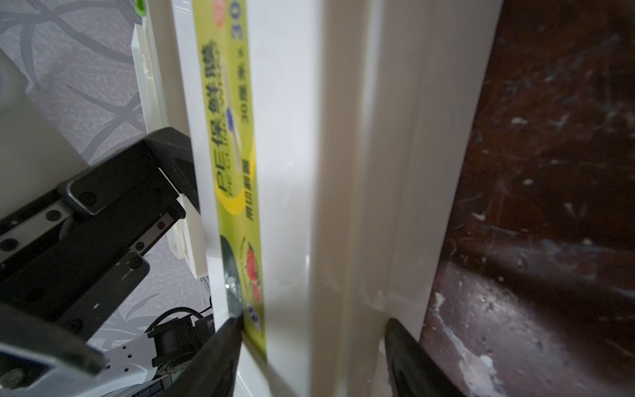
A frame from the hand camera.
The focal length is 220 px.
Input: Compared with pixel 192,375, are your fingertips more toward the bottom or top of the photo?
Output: Top.
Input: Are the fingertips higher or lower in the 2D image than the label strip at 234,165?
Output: Lower.
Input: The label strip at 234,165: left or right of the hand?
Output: Left.
